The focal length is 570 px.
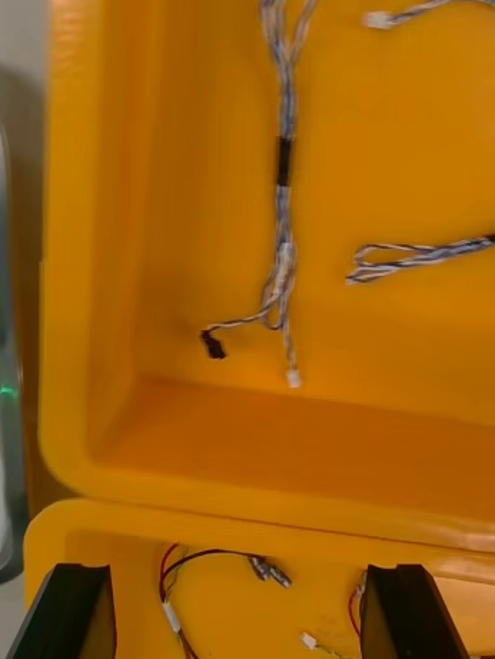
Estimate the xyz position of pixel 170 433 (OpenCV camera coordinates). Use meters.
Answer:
(-0.032, 0.043, 0.237)

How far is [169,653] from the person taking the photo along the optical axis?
0.343m

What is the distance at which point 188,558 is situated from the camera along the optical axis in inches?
12.23

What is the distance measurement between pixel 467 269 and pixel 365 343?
0.178 ft

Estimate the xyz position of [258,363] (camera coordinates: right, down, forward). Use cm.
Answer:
(0.5, 1.6, 26.4)

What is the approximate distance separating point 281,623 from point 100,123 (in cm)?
29.0

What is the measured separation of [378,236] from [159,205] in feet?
0.305

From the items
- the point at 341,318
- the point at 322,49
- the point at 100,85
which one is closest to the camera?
the point at 100,85

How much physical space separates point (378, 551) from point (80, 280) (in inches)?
6.02

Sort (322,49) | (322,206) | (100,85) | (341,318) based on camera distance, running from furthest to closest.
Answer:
(341,318) > (322,206) > (322,49) > (100,85)

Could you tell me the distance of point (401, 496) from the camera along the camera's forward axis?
0.733ft

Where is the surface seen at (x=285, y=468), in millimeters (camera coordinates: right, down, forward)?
(15, 55, 228)

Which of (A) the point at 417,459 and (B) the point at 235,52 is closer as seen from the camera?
(B) the point at 235,52

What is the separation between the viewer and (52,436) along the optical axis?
0.207 metres

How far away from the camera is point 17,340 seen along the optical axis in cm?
23.2

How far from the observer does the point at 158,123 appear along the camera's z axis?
22.2cm

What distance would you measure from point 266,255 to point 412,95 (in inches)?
3.36

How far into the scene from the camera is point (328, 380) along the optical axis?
26.6cm

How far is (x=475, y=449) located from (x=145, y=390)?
0.152 metres

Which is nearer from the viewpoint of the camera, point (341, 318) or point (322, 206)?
point (322, 206)

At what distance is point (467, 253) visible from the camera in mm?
239

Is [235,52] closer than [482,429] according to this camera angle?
Yes

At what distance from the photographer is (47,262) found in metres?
0.180
